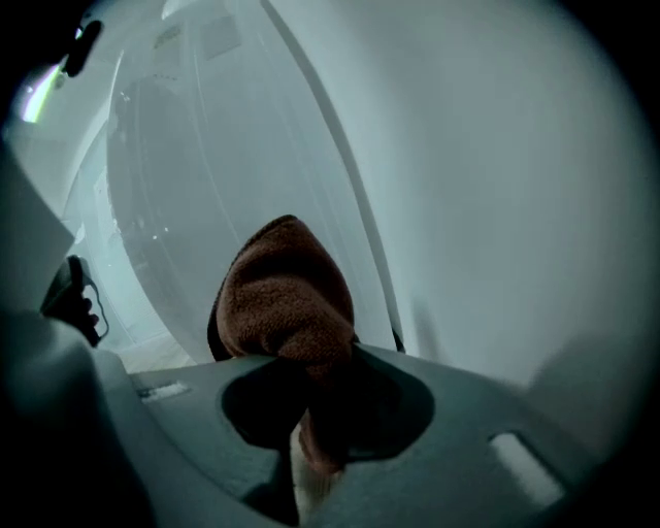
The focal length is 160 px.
Input: Estimate how far from the lens the spot at pixel (269, 291) is.
A) 82mm
B) 45mm
C) 25mm
Output: A
Input: Estimate how far from the lens the brown fleecy cloth seen at (285, 300) is.
A) 56mm
B) 173mm
C) 82mm
D) 119mm
Output: C
Input: Estimate how far from the lens the spot at pixel (325, 347) is.
A) 77mm
B) 161mm
Output: A
Input: Estimate how far from the lens the spot at pixel (329, 361) is.
A) 224mm
B) 76mm
C) 131mm
D) 383mm
Output: B
Input: Estimate how far from the lens the spot at pixel (343, 347) is.
A) 18mm
B) 38mm
C) 82mm
Output: C
Input: Estimate how far from the lens the spot at pixel (263, 344) is.
A) 26mm
B) 76mm
C) 53mm
D) 37mm
Output: B
Input: Give me the range from the camera to the spot at pixel (293, 233).
A) 25mm
B) 61mm
C) 39mm
D) 95mm
Output: D
Input: Where along the depth axis is the spot at pixel (320, 322), counting from the camera?
A) 83mm
B) 43mm
C) 23mm
D) 12mm
Output: A
